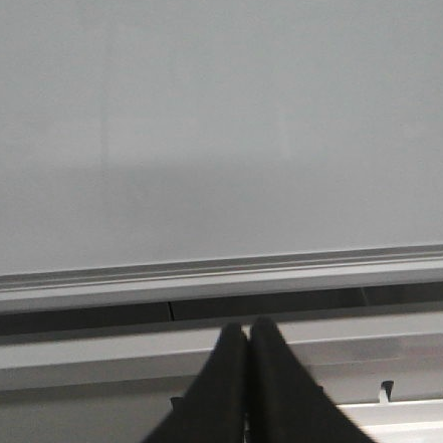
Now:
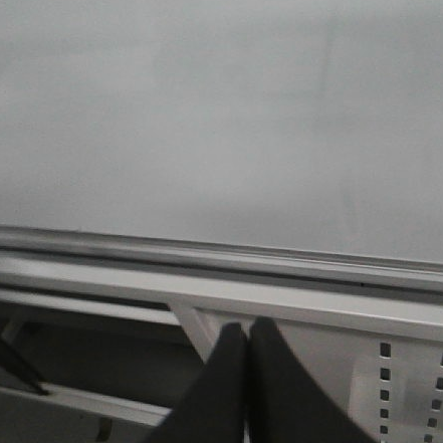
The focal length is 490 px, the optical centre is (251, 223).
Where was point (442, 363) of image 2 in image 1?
hidden
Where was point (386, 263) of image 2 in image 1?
[145, 275]
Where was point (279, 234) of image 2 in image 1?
[5, 256]
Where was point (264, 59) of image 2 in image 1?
out of view
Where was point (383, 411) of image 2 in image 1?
out of view
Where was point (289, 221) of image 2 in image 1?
[14, 233]
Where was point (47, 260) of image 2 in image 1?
out of view
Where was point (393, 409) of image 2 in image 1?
out of view
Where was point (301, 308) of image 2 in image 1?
[59, 365]
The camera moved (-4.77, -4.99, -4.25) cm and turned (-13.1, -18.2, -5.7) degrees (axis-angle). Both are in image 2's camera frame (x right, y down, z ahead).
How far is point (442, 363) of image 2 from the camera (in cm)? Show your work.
Match in image 1: hidden, so can't triangulate
Depth by eye ≈ 34.3 cm
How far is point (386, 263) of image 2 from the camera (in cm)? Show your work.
Match in image 1: (145, 275)
Lens distortion: small
Without the rotation = (145, 275) rotated by (13.1, 18.2, 5.7) degrees = (304, 159)
Disparity in y = 159 − 263 = -104 px
Pixels from centre = 159 − 223 = -64 px
Depth = (focal length × move down − pixels from centre × move ahead) / disparity = (490 × (-4.99) − (-64) × (-4.25)) / (-104) = (-2445.1 − 272) / (-104) = -2717.1 / (-104) = 26.1 cm
